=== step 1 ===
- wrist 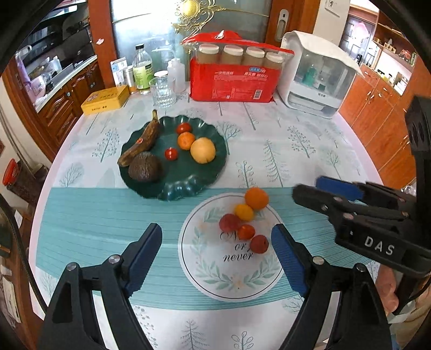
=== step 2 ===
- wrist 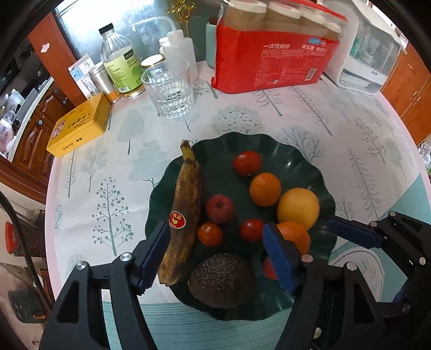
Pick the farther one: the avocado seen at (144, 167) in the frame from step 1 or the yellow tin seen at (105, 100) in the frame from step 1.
yellow tin

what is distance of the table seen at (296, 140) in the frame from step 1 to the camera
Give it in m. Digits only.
0.426

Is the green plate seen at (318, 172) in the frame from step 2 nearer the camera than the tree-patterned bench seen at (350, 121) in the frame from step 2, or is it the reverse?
green plate

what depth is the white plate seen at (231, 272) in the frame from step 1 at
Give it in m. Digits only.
0.248

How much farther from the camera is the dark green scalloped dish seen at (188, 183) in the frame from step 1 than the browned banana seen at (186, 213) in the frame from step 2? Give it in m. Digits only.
0.144

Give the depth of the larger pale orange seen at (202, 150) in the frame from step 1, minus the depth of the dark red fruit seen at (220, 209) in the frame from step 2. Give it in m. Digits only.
0.143

